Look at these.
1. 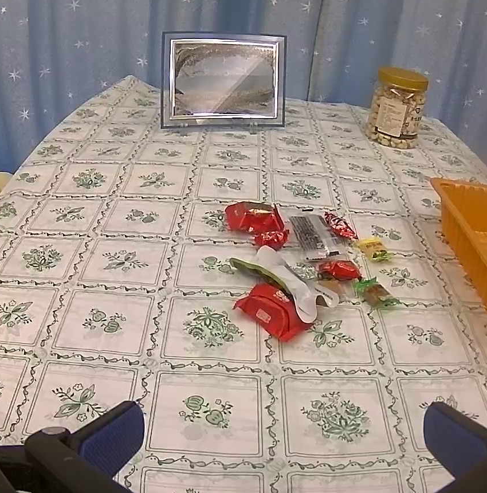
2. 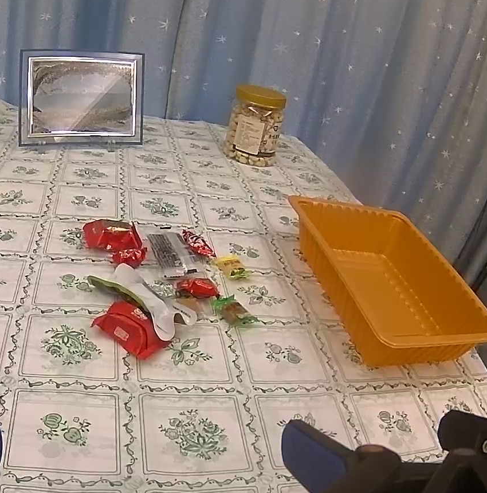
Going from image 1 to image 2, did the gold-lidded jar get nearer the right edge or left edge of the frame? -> left edge
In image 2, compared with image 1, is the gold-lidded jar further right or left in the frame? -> left
